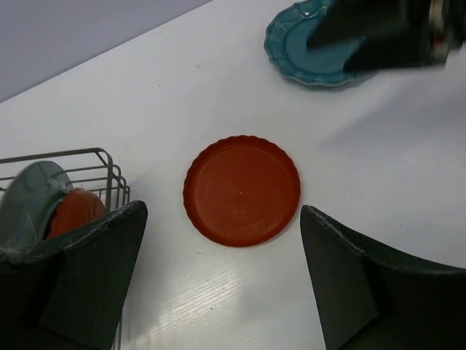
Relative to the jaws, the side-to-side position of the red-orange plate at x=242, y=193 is 0.018 metres right.
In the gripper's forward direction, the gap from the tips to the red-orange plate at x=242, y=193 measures 0.176 metres.
